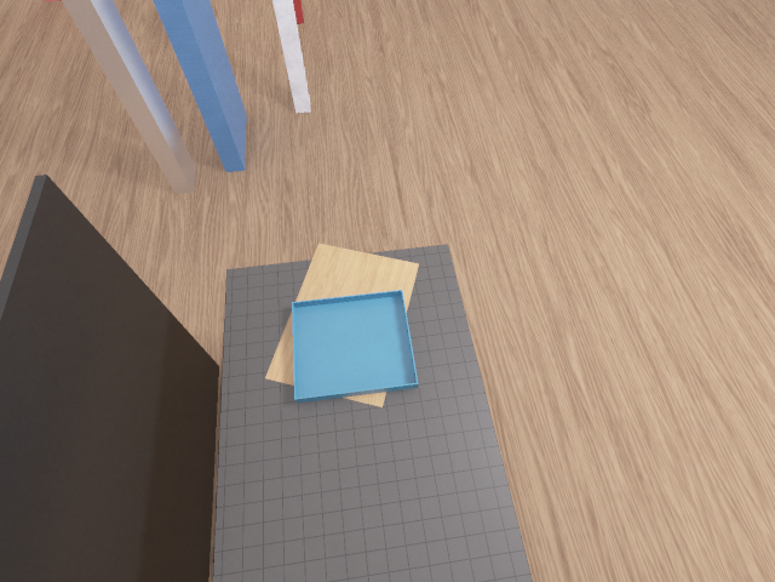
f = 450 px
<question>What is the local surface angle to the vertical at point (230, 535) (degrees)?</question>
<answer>90</answer>
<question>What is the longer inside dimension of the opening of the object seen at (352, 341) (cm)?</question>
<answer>25.5</answer>
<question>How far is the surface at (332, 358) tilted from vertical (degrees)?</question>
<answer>90</answer>
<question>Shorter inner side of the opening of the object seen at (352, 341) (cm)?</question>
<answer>22.7</answer>
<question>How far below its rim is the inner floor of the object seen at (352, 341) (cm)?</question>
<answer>2.4</answer>
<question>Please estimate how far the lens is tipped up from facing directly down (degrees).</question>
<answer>30</answer>
